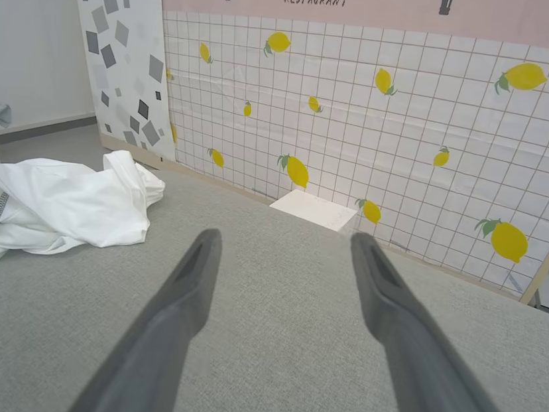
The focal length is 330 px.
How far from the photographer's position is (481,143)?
0.702 meters

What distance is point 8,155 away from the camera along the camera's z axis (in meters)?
1.444

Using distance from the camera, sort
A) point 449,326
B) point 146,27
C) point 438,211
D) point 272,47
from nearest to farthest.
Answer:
point 449,326 < point 438,211 < point 272,47 < point 146,27

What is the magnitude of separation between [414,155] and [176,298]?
81.2cm

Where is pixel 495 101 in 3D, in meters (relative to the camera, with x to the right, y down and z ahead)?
(0.454, -0.213, 0.662)

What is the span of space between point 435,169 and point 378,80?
25.2 centimetres

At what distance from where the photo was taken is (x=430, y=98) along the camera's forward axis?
730mm

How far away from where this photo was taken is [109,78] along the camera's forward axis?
1332 millimetres

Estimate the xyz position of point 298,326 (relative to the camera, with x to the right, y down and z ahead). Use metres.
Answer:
(0.021, 0.108, 0.288)

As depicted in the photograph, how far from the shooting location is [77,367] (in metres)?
0.244

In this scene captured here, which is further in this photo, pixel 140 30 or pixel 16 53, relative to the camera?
pixel 16 53

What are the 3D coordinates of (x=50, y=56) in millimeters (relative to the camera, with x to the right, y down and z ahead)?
(-1103, -737, 1585)

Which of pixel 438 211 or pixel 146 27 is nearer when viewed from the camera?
pixel 438 211

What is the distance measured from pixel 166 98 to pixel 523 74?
1052mm

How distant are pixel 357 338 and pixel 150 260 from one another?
0.749 ft

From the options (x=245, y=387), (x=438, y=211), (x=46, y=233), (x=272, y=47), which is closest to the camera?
(x=245, y=387)

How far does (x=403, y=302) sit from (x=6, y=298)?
36.7cm

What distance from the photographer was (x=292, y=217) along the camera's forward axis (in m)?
0.472

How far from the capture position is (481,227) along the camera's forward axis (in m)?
0.764

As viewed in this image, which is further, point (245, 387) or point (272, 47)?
point (272, 47)

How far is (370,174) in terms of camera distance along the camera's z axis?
0.875 metres

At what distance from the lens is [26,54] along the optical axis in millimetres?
1507

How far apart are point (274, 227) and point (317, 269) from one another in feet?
0.330
